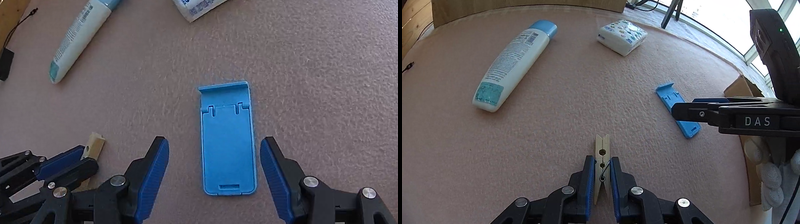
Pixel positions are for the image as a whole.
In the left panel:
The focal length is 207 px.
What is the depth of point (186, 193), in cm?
13.5
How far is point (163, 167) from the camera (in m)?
0.105
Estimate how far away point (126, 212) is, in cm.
6.3
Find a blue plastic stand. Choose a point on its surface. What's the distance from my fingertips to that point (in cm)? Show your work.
Where the fingertips would meet: pixel (215, 143), depth ≈ 12.9 cm
Blue plastic stand: pixel (228, 142), depth ≈ 13.6 cm
Ahead = object depth - fingertip depth = 13.6 - 12.9 = 0.7 cm
Right of the fingertips ≈ 0.9 cm
Down from the fingertips ≈ 0.1 cm
Distance = sqrt(ahead^2 + right^2 + down^2) = sqrt(0.7^2 + 0.9^2 + 0.1^2) = 1.1 cm
